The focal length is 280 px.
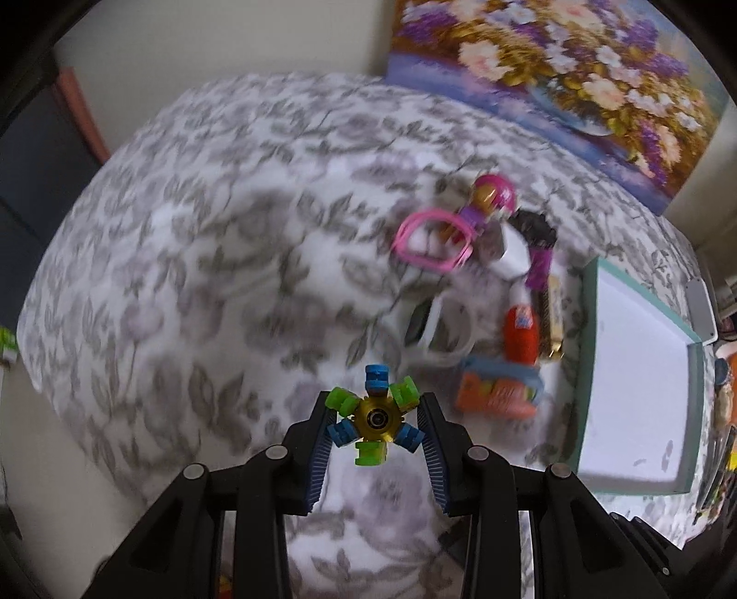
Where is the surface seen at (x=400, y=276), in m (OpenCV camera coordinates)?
(0.022, -0.040, 0.232)

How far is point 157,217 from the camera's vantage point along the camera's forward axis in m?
0.246

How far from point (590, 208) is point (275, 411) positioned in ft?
1.451

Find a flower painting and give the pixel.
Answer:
(553, 69)

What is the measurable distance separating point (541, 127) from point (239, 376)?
54.3cm

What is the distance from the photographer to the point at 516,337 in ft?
0.668

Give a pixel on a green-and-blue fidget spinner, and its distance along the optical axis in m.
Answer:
(377,418), 0.100 m

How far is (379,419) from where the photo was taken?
100 millimetres

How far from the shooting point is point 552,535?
4.3 centimetres

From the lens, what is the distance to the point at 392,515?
170 mm

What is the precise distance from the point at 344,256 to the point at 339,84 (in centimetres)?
37.0

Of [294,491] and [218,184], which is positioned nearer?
[294,491]

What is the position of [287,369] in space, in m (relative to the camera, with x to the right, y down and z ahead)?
(-0.064, 0.034, 0.202)

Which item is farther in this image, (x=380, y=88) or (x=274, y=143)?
(x=380, y=88)

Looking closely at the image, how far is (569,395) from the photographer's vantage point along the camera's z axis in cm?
20.5

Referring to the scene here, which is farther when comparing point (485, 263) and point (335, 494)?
point (485, 263)

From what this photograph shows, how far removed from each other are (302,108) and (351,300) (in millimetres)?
326

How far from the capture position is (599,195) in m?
0.296

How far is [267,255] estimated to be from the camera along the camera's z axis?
23.3 cm
